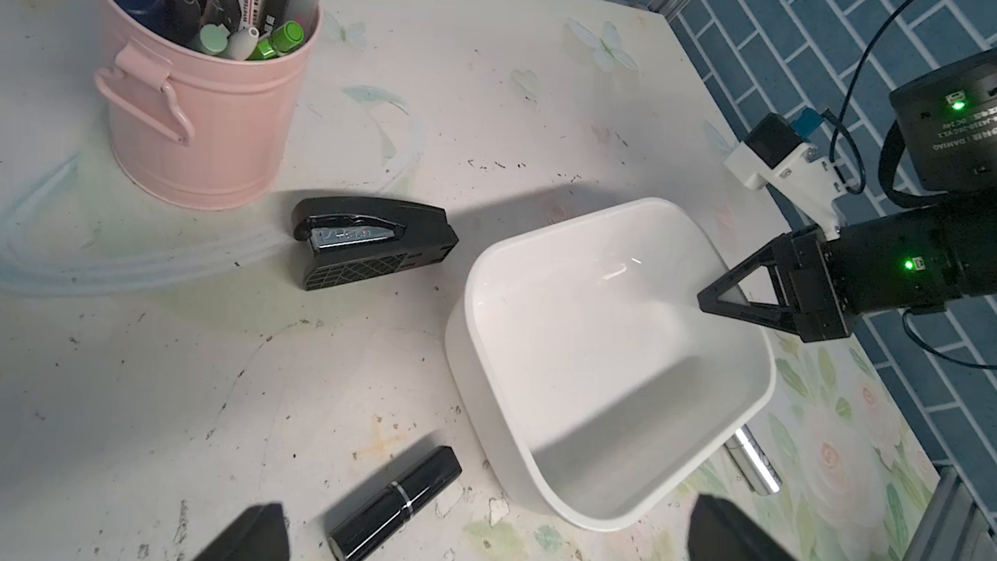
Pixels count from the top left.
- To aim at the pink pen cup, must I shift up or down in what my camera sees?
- up
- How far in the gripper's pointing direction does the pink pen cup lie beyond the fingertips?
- around 15.8 cm
